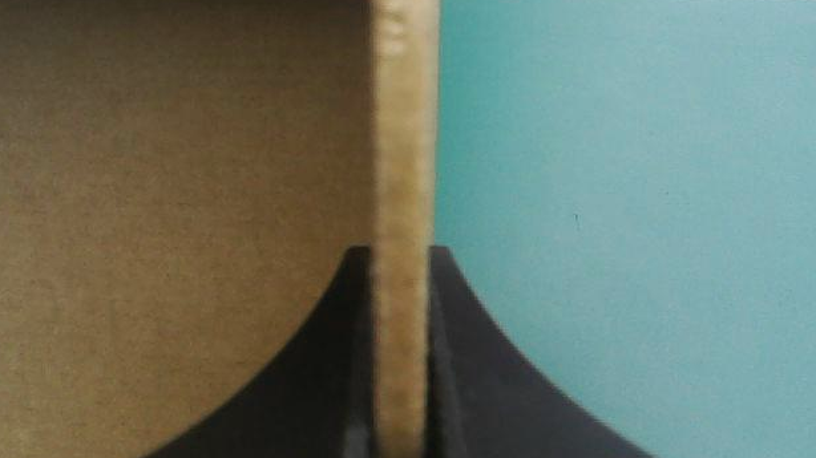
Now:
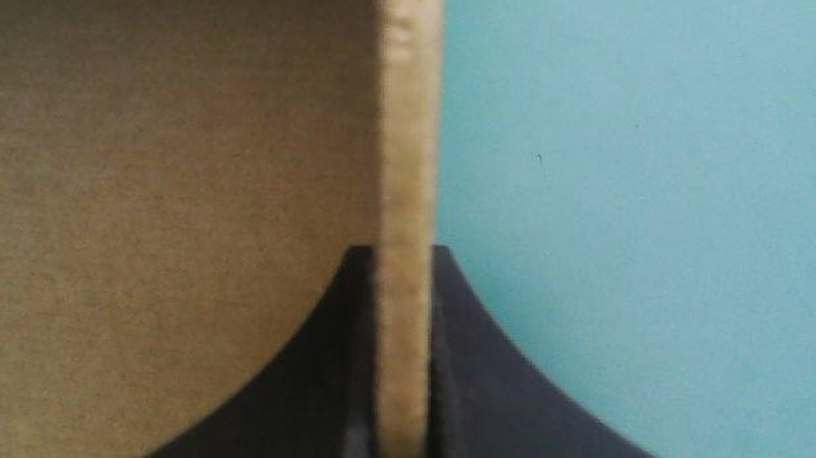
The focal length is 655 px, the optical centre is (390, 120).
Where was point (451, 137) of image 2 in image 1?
[494, 191]
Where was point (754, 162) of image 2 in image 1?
[773, 230]
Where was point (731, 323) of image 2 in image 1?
[748, 376]
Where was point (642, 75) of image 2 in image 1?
[672, 145]
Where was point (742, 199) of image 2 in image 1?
[761, 263]
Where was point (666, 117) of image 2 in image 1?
[693, 184]
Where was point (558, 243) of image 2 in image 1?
[589, 293]
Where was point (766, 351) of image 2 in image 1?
[780, 404]
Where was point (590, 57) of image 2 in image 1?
[625, 127]
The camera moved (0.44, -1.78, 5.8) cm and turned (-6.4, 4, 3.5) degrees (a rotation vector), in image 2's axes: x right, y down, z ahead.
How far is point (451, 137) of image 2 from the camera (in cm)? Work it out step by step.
In image 1: (494, 191)
Lens distortion: small
Without the rotation = (494, 191) rotated by (6.4, -4, -3.5) degrees = (449, 112)
Disparity in y = 112 - 137 = -25 px
Pixels from centre = 112 - 120 = -8 px
Depth = (focal length · move down - pixels from centre · move ahead) / disparity = (655 · (-1.78) - (-8) · 5.8) / (-25) = (-1165.9 - (-46.4)) / (-25) = -1119.5 / (-25) = 44.8 cm
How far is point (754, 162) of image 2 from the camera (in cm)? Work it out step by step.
In image 1: (773, 230)
Lens distortion: small
Without the rotation = (773, 230) rotated by (6.4, -4, -3.5) degrees = (714, 132)
Disparity in x = 714 - 754 = -40 px
Pixels from centre = 714 - 390 = 324 px
Depth = (focal length · move right - pixels from centre · move ahead) / disparity = (655 · 0.44 - 324 · 5.8) / (-40) = (288.2 - 1879.2) / (-40) = -1591 / (-40) = 39.8 cm
